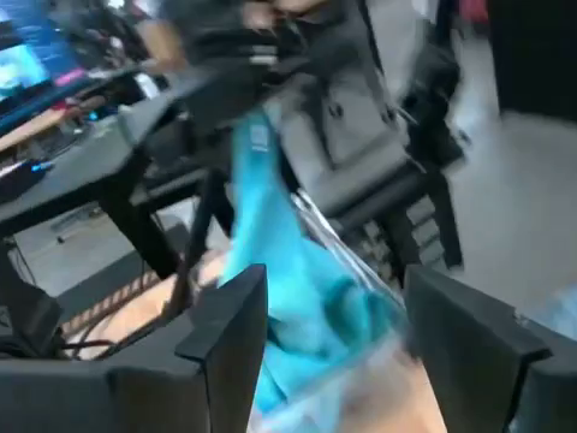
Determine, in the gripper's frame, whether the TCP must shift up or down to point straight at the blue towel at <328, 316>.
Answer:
down
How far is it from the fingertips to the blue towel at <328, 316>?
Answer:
roughly 18 cm
